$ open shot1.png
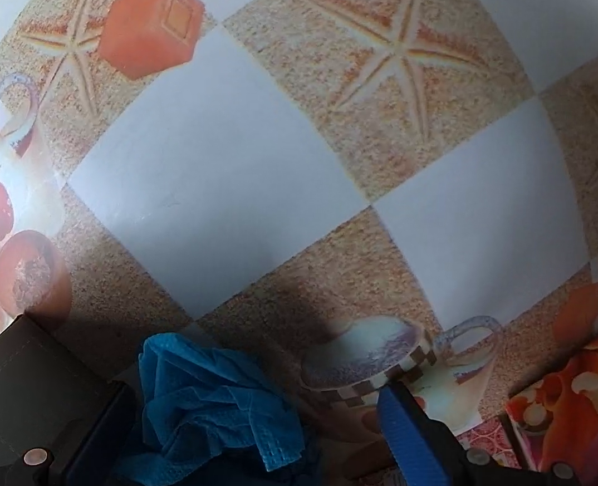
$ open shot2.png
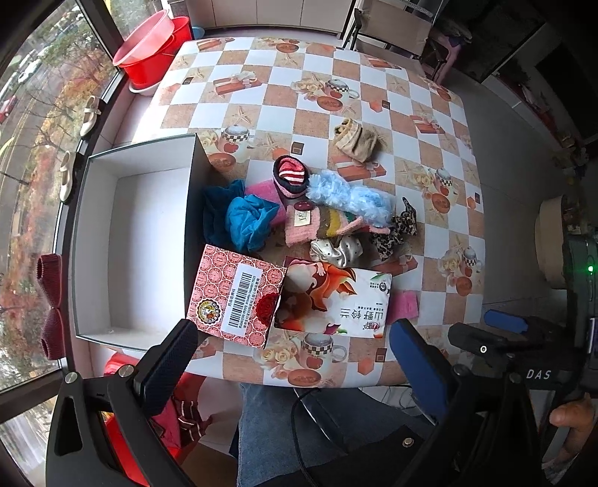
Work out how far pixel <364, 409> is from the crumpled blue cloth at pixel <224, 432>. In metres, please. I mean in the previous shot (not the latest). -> 0.048
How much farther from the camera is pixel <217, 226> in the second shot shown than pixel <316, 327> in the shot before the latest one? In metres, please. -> 0.214
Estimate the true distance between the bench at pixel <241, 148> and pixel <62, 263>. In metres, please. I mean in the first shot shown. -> 0.063
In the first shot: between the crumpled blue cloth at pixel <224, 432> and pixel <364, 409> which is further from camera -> pixel <364, 409>
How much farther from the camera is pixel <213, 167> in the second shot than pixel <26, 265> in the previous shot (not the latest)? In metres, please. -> 0.265
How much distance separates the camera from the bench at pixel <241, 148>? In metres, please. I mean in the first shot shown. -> 0.072
